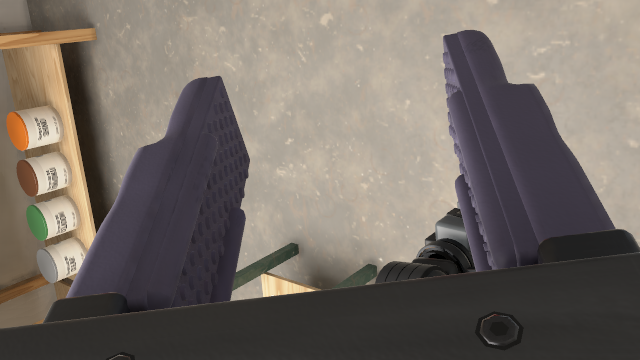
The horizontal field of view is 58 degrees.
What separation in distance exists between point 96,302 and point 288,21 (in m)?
2.170

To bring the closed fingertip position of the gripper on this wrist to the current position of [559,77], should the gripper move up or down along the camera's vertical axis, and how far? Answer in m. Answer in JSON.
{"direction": "up", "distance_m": 0.268}

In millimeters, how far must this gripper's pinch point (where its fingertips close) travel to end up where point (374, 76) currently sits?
1883

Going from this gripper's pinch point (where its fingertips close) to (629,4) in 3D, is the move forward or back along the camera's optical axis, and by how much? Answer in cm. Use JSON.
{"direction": "forward", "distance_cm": 130.9}

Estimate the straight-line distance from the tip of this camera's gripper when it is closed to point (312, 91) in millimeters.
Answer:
2059

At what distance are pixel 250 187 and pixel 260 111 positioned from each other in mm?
366

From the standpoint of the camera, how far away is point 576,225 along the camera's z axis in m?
0.082

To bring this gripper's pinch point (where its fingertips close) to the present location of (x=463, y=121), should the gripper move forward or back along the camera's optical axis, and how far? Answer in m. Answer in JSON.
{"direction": "back", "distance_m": 0.042}

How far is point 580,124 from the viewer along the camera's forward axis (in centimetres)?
161.4

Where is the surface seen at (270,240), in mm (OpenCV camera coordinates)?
(-222, 271, 2572)

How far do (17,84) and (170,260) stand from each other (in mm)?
3570

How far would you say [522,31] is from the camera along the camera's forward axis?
164.4 centimetres

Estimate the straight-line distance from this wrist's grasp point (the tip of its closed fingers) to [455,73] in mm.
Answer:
37

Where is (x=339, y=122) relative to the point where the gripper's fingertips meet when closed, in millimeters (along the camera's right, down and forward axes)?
(68, -194, 1994)

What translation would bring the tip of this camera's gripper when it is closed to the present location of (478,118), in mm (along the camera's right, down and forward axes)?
(25, 9, -43)

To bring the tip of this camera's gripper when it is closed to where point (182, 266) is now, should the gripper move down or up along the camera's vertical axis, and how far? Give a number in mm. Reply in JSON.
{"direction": "down", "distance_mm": 35}

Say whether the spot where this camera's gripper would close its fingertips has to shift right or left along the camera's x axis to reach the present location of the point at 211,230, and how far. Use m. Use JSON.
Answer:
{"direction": "left", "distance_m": 0.028}

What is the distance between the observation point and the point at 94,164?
3.360m

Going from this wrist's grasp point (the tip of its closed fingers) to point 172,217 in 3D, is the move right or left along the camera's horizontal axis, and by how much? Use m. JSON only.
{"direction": "left", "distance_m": 0.032}

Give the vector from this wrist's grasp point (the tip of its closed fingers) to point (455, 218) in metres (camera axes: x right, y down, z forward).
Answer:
(0.159, 0.067, 0.541)
